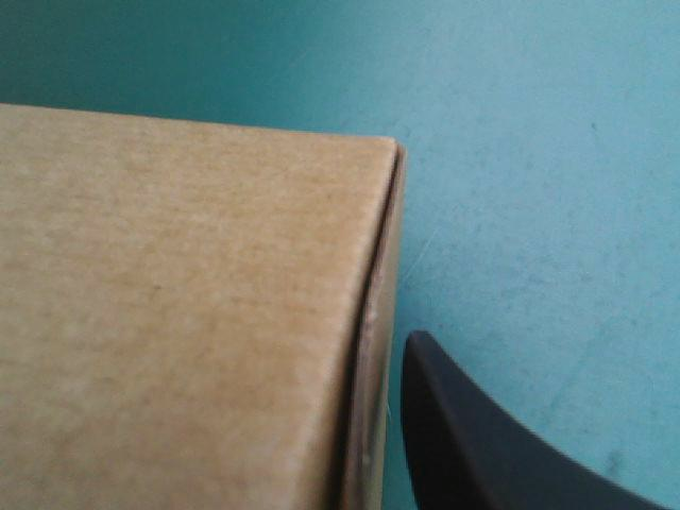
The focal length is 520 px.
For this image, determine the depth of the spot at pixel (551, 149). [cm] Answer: 22.6 cm
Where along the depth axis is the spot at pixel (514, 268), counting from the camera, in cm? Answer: 22.3 cm
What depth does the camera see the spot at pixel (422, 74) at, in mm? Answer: 234 mm
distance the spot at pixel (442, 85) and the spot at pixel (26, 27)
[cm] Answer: 20.1 cm
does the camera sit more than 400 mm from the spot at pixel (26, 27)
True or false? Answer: False
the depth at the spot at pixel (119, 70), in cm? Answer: 24.8 cm
